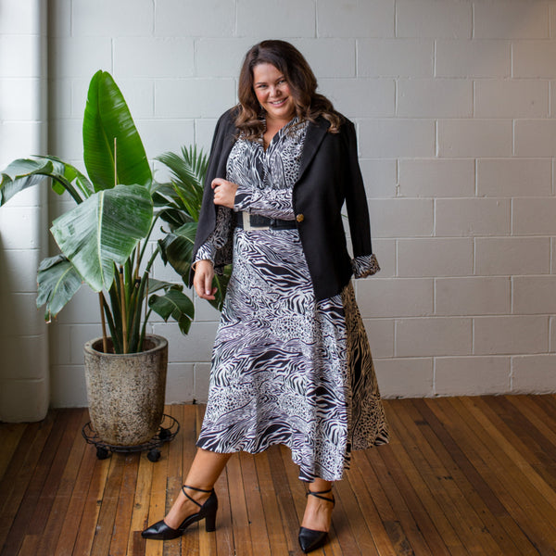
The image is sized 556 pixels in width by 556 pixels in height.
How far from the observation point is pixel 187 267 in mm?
2457

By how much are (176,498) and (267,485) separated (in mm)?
327

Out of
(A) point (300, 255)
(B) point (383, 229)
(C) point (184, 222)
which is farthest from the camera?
(B) point (383, 229)

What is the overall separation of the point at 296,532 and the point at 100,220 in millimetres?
1133

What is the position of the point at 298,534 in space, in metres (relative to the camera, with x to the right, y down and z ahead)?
(0.06, 0.79, 2.11)

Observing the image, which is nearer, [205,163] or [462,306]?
[205,163]

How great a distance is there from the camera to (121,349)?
2.69m

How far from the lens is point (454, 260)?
3.27 meters

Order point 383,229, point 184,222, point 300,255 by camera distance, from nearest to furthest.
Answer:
point 300,255
point 184,222
point 383,229

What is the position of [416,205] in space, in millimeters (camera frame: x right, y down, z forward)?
(651, -342, 3221)

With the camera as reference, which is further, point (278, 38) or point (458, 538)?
point (278, 38)

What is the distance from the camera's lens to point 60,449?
108 inches

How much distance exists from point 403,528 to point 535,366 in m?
1.55

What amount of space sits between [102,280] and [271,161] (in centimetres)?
63

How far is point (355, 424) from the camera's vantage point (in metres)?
2.13

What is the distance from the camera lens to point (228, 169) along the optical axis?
6.81 feet

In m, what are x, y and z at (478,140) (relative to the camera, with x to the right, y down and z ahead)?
(0.94, -0.64, 3.20)

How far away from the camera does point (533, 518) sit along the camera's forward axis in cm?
220

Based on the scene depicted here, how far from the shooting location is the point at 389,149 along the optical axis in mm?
3176

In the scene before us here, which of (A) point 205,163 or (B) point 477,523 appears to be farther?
(A) point 205,163

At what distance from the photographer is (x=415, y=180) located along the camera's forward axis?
3.20 m

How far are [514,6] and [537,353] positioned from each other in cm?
165

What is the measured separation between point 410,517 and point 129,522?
0.91m
